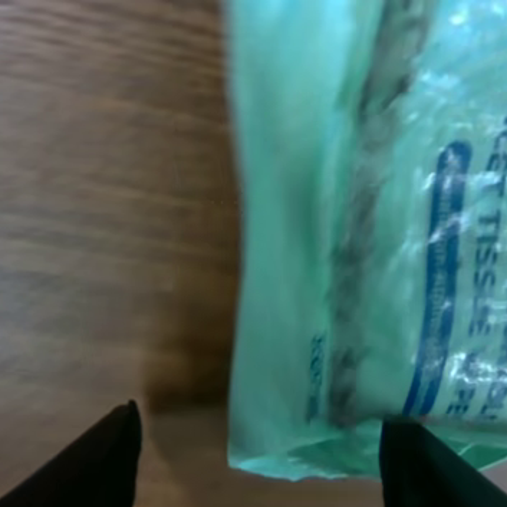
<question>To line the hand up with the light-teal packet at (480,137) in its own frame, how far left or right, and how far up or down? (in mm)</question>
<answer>right by 37, up by 57</answer>
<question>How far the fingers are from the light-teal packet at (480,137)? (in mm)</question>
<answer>69</answer>
